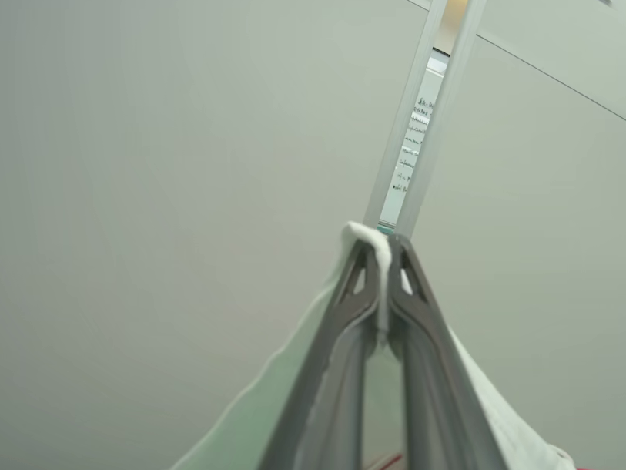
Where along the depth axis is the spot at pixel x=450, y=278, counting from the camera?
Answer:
61 cm.
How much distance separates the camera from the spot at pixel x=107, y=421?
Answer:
57 cm.
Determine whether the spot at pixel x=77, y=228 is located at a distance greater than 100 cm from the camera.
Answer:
No.
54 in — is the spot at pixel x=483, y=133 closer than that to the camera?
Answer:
Yes.
